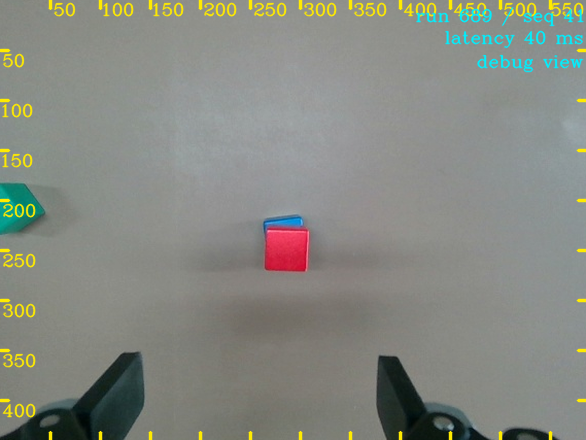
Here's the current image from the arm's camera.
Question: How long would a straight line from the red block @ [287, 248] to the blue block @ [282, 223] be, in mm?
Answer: 51

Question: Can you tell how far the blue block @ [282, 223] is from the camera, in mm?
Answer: 498

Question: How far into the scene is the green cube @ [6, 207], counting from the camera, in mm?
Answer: 484

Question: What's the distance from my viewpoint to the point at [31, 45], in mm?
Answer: 515

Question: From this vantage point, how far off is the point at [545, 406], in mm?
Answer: 599

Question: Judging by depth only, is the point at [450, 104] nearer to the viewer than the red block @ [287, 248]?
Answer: No.

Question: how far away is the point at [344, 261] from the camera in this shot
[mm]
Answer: 563

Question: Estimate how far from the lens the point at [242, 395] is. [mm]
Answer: 575

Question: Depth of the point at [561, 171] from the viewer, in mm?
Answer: 565

